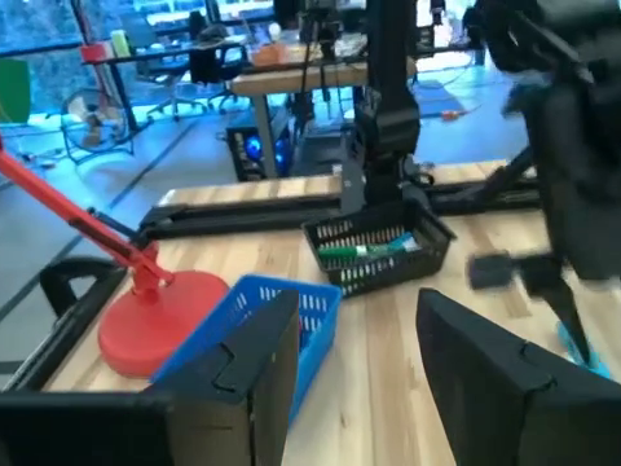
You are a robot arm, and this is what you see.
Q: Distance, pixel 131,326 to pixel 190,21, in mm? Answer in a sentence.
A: A string stretched from pixel 131,326 to pixel 190,21 would measure 4052 mm.
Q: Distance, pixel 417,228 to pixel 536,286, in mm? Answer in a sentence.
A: A string stretched from pixel 417,228 to pixel 536,286 would measure 244 mm.
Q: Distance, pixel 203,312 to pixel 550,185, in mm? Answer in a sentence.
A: A string stretched from pixel 203,312 to pixel 550,185 would measure 343 mm.
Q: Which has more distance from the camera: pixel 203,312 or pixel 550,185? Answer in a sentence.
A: Checking pixel 550,185 against pixel 203,312, the farther from the camera turns out to be pixel 203,312.
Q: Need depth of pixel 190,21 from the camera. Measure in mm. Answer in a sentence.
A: The range from the camera to pixel 190,21 is 3836 mm.
